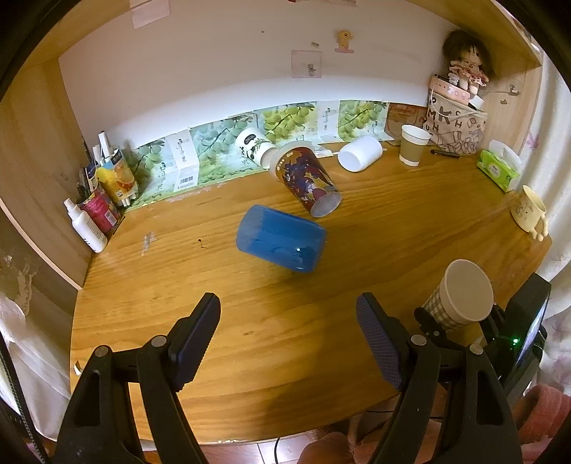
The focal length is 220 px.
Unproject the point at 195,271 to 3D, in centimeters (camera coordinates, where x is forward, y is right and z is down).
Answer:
(29.9, -13.3, 4.7)

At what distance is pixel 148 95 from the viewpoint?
325 millimetres

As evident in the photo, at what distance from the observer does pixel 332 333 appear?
9.16 inches

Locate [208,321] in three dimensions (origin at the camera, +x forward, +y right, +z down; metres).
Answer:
(0.097, -0.037, 0.040)

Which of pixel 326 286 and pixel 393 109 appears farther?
pixel 393 109

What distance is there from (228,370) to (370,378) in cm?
15.9

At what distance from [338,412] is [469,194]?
51.1 centimetres

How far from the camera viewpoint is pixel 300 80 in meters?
0.40

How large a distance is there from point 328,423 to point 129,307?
313mm

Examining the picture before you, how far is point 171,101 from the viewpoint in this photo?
1.167ft

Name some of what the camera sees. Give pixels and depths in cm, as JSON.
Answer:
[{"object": "blue cup", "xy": [280, 245], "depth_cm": 25.6}]

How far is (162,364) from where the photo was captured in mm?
62

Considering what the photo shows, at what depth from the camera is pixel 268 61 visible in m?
0.35

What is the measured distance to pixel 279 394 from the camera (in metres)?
0.19

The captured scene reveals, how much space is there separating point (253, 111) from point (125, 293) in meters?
0.45

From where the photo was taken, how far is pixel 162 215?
0.38m

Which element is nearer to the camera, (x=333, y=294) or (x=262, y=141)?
(x=333, y=294)

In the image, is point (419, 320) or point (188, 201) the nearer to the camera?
point (419, 320)
